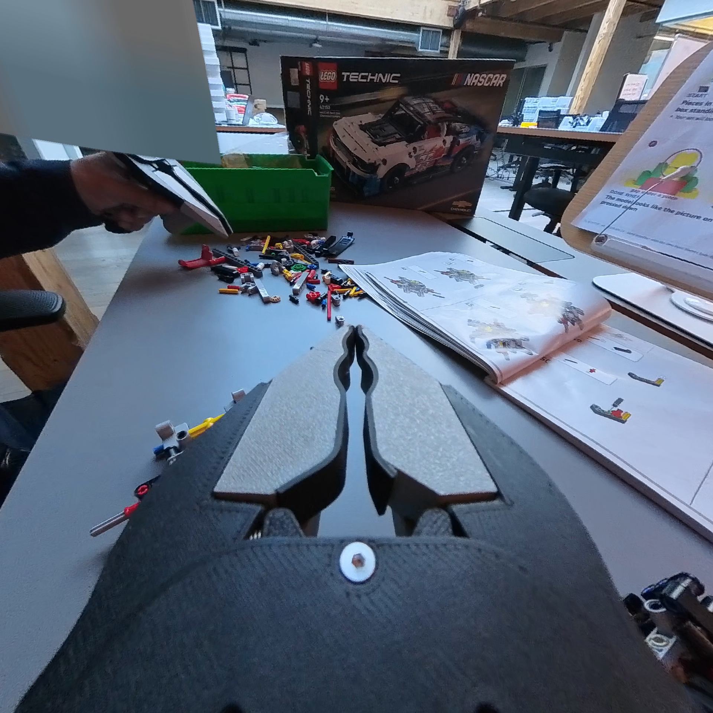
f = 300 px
Does the spot at pixel (630,487) or the spot at pixel (356,134) sit farther from the camera? Answer: The spot at pixel (356,134).
I'm trying to figure out how much farther back the spot at pixel (86,164) is than the spot at pixel (387,444). Any idea? Answer: 27.1 cm.
Tell me the distance between the spot at pixel (379,412) and the spot at pixel (630,487). Answer: 21.2 cm.
What is the Euclidean distance between the spot at pixel (411,550) and the spot at pixel (356,134)? Answer: 80.9 cm.
Is the camera closer to the spot at pixel (686,470) than to the spot at pixel (411,550)? Return a boolean. Answer: False
Q: distance between the spot at pixel (686,470) and the spot at pixel (86,164)? Answer: 62.6 cm.
distance from camera to the spot at pixel (379,412)? Answer: 8.6 cm.
